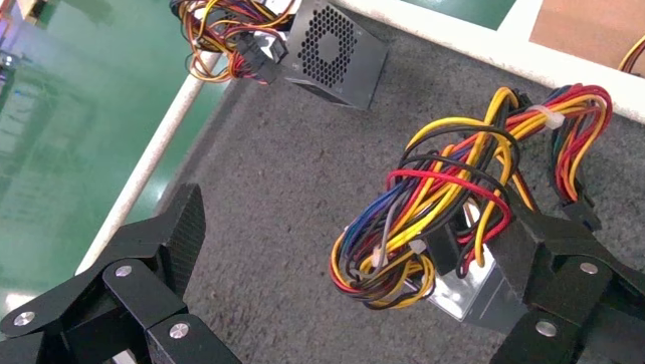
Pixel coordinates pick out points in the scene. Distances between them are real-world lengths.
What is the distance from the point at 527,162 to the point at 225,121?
48.2 centimetres

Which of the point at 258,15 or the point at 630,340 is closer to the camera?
the point at 630,340

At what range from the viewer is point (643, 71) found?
33.8 centimetres

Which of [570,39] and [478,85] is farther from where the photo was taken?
[478,85]

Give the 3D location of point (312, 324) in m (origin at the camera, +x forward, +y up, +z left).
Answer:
(0.518, -0.168, 0.011)

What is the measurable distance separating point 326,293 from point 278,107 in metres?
0.29

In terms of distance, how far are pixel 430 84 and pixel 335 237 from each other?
21.2cm

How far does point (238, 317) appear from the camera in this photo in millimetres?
592

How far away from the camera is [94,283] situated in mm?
105

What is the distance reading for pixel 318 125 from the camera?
1.964 ft

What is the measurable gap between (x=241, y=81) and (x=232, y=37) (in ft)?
0.84

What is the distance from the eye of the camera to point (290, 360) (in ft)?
1.71

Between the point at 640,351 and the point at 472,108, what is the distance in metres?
0.39

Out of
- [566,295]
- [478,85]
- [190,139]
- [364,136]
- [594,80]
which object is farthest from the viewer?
[190,139]

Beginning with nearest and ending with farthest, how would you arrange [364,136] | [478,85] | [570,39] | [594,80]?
1. [594,80]
2. [570,39]
3. [478,85]
4. [364,136]

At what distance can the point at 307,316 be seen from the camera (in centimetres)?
52.5

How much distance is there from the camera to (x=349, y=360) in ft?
1.56

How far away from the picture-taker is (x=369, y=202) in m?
0.52

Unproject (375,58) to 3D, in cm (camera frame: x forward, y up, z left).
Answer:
(53.7, 15.3, -6.5)

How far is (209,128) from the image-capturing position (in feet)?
2.46

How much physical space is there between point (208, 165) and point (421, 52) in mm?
392

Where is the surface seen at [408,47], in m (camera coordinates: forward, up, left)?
(0.534, 0.165, -0.105)

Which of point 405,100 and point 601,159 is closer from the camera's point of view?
point 601,159
